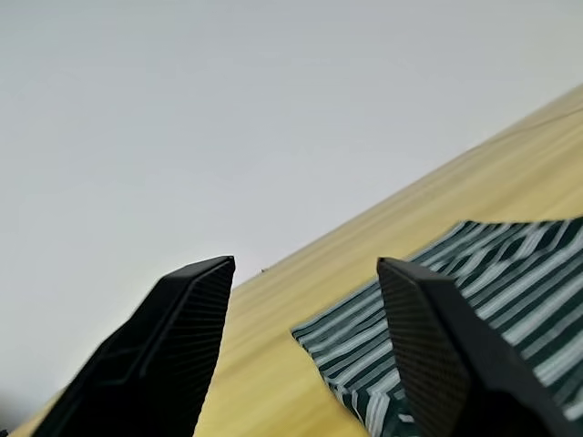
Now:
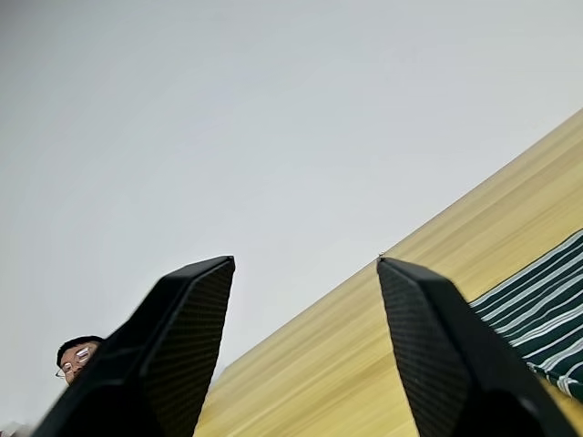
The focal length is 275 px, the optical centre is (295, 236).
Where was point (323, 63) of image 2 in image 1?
[225, 69]
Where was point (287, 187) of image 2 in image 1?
[170, 184]
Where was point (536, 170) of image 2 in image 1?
[386, 207]
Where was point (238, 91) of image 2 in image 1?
[124, 69]
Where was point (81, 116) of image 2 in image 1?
out of view
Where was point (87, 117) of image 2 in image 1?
out of view
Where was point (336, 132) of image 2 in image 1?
[230, 140]
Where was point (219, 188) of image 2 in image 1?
[83, 171]
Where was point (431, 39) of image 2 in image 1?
[323, 80]
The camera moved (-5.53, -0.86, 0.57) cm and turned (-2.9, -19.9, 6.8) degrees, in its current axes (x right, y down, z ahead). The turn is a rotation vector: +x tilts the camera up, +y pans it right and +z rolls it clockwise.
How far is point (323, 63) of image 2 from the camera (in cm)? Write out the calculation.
Match in image 1: (225, 69)
Lens distortion: small
With the camera's turn undone = (225, 69) rotated by (2.9, 19.9, -6.8) degrees = (301, 60)
Disparity in x = 301 - 323 = -22 px
Pixels from centre = 301 - 295 = 6 px
Depth = (focal length * move right - pixels from centre * move ahead) / disparity = (275 * (-5.53) - 6 * 0.57) / (-22) = (-1520.75 - 3.42) / (-22) = -1524.17 / (-22) = 69.3 cm
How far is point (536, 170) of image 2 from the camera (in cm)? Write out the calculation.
Match in image 1: (386, 207)
Lens distortion: small
With the camera's turn undone = (386, 207) rotated by (2.9, 19.9, -6.8) degrees = (506, 166)
Disparity in x = 506 - 536 = -30 px
Pixels from centre = 506 - 295 = 211 px
Depth = (focal length * move right - pixels from centre * move ahead) / disparity = (275 * (-5.53) - 211 * 0.57) / (-30) = (-1520.75 - 120.27) / (-30) = -1641.02 / (-30) = 54.7 cm
